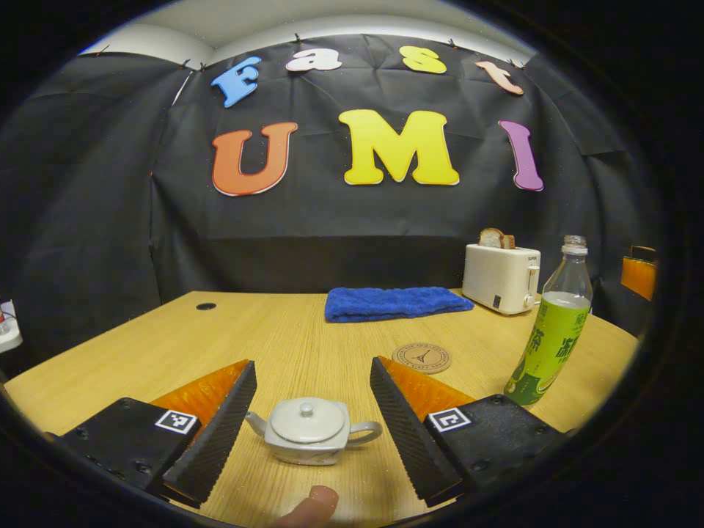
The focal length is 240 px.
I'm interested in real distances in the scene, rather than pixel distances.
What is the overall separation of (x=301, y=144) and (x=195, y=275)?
23.32 inches

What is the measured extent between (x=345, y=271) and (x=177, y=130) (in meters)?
0.885

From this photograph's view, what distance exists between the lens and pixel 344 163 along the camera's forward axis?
1.995ft

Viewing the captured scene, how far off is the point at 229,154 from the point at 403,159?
55.1cm

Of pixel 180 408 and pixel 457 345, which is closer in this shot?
pixel 180 408

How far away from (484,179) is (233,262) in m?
0.812

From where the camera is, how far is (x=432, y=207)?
60.3 cm

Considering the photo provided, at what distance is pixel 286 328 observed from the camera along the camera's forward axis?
1.356ft

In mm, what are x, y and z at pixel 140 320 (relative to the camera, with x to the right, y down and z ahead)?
(-464, 144, 349)

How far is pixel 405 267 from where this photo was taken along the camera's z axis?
2.071 ft

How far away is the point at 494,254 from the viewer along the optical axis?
1.493 feet

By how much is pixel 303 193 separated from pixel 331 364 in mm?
509

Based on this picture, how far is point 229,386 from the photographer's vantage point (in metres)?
0.095

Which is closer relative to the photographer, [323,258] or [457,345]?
[457,345]

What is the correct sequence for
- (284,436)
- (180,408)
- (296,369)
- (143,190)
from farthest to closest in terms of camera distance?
(143,190) → (296,369) → (284,436) → (180,408)

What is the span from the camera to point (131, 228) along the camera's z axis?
0.516 metres

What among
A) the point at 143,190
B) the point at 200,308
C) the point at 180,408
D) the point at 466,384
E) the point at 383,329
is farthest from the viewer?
the point at 143,190

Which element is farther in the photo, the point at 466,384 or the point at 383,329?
the point at 383,329

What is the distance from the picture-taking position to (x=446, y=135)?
575 mm

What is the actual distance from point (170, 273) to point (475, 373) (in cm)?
88.6

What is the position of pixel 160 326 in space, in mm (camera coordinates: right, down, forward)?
(-384, 147, 343)

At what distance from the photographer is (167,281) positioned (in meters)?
0.626

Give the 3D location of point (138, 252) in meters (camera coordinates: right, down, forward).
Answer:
(-0.714, -0.051, 0.547)
